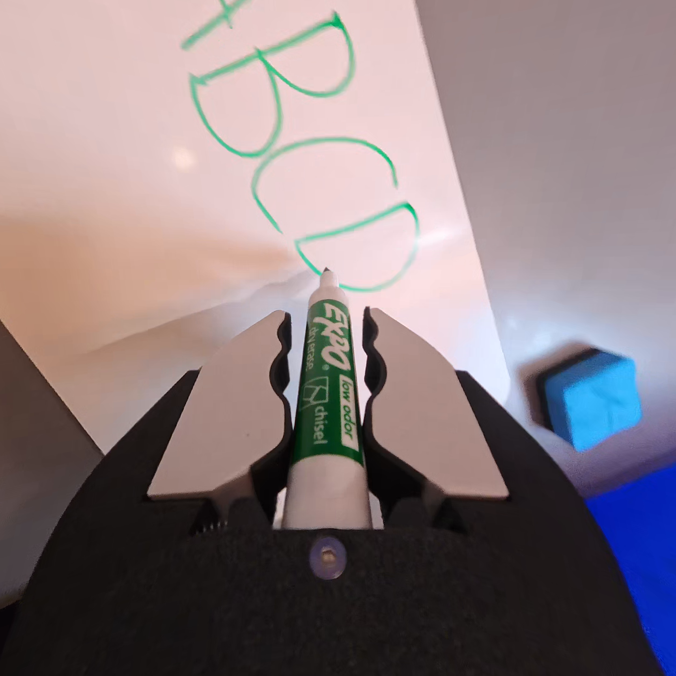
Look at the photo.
* **depth at the whiteboard at column 72, row 140:** 5.1 inches
* **depth at the green dry-erase marker at column 328, row 390:** 3.2 inches
* **the handwriting at column 311, row 142 depth estimate:** 5.9 inches
* **distance between the eraser at column 590, row 400 and the green dry-erase marker at column 328, row 390:** 7.7 inches
* **nearest pick (pixel column 93, row 454, the eraser at column 590, row 400):** Pixel column 93, row 454
* **pixel column 23, row 88 depth (from camera):** 4.8 inches
